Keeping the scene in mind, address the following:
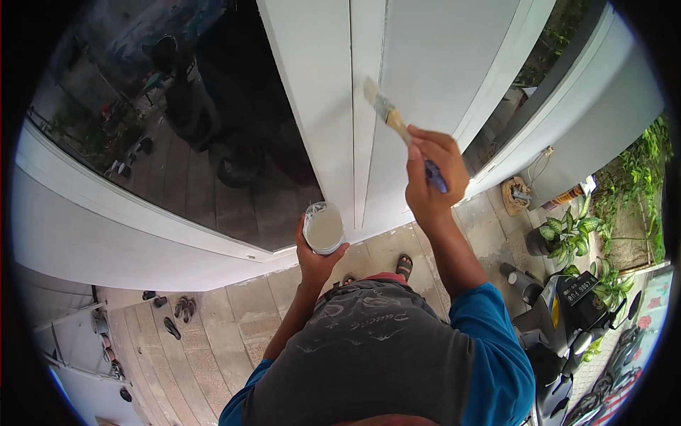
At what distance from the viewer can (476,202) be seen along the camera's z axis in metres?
1.668

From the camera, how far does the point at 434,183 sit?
0.231m

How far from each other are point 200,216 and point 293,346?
1.917 meters

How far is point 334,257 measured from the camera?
44.3 centimetres

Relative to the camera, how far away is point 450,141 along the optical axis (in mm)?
214

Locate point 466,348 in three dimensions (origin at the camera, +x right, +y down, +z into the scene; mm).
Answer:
(146, 167, 197)

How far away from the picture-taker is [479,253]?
1.518 m

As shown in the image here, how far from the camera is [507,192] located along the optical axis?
1.558 meters

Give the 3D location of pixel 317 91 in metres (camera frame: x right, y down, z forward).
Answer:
(-0.037, -0.150, 0.243)

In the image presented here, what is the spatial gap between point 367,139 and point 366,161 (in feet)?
0.321

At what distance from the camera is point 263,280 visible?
154.0 centimetres

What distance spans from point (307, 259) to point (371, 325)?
0.694ft

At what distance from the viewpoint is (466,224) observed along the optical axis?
1.600 m

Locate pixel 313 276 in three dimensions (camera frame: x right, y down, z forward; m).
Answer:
(-0.069, 0.138, 0.445)

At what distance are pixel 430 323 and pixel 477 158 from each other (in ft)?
6.393

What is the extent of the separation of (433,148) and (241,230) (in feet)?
5.761

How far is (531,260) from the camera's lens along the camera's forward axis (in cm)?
144.9
